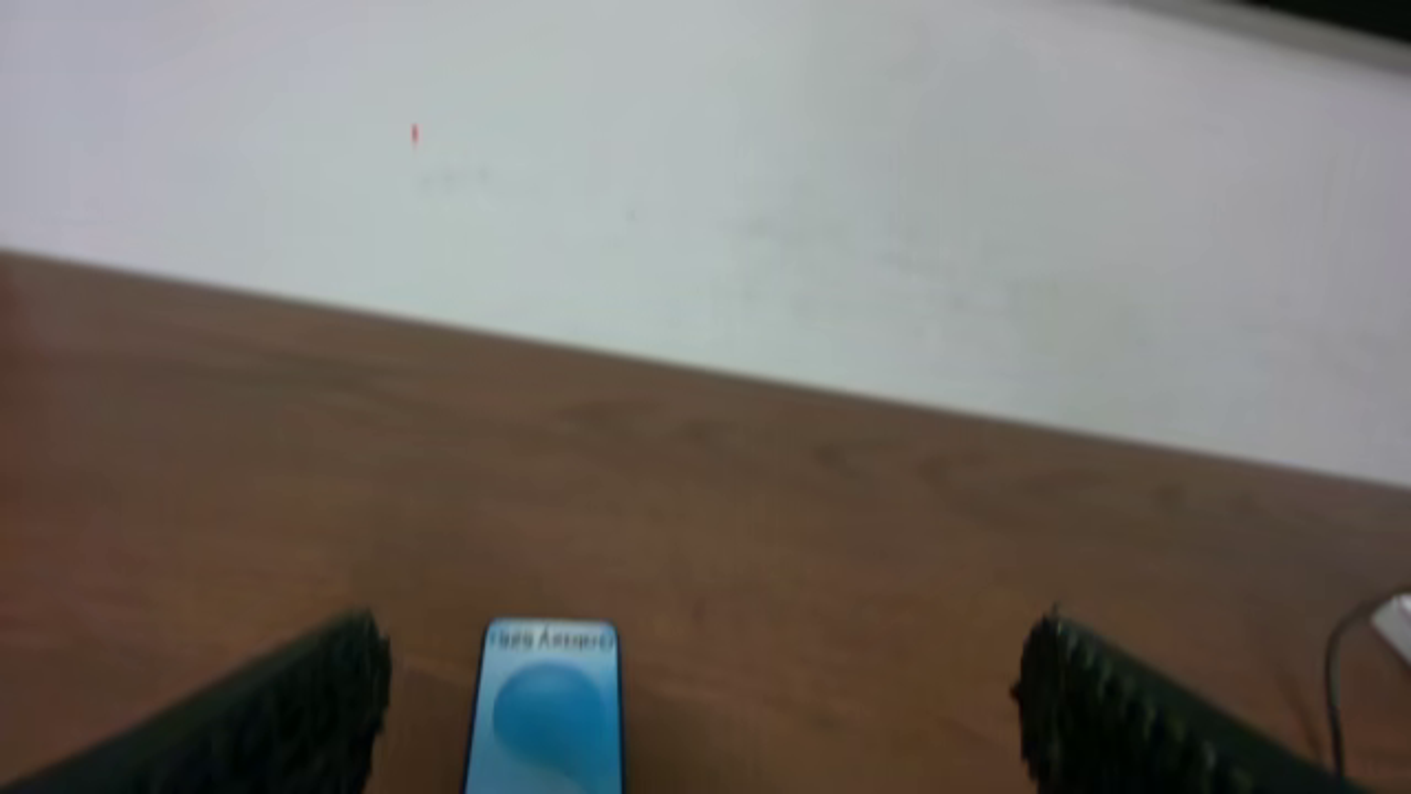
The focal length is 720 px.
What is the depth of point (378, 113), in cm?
55.0
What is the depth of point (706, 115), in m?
0.555
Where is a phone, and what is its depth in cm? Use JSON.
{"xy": [545, 720], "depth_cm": 36.0}
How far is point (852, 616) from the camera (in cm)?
46.9
